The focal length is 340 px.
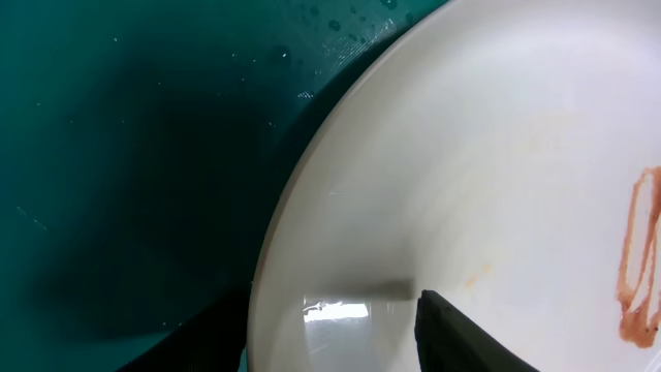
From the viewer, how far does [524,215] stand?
110mm

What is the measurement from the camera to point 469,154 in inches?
3.94

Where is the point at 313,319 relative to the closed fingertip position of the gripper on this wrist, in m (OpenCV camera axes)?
(-0.005, 0.006, 0.006)

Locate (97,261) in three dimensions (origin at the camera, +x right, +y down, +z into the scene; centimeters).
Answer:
(-6.2, 2.0, 8.8)

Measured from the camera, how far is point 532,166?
0.349ft

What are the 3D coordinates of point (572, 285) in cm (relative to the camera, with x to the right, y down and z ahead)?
(8.8, 3.6, 12.2)

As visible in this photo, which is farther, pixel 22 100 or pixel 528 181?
pixel 528 181

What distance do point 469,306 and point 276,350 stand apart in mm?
65

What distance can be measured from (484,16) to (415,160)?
0.043 m

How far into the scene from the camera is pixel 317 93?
8.9 cm

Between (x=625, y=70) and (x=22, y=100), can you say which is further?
(x=625, y=70)

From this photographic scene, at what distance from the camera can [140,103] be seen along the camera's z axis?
81 millimetres

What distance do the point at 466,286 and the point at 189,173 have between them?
9.2 cm

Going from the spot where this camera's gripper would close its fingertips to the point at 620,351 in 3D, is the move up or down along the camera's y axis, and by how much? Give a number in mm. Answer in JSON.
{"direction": "down", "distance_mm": 33}

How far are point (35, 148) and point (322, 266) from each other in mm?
78

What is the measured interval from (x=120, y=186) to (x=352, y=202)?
2.40 inches

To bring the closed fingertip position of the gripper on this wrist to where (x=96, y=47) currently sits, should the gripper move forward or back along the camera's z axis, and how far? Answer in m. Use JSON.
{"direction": "back", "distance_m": 0.018}

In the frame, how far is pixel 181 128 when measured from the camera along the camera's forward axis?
0.084 meters

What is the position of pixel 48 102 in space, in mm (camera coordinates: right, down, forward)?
(-67, -20, 78)

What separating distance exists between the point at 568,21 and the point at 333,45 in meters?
0.068

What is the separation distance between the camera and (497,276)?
0.113 metres

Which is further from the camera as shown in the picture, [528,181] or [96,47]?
[528,181]

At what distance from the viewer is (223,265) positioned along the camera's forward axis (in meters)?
0.095

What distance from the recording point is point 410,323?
109mm

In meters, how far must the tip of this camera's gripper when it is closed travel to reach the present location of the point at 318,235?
0.020
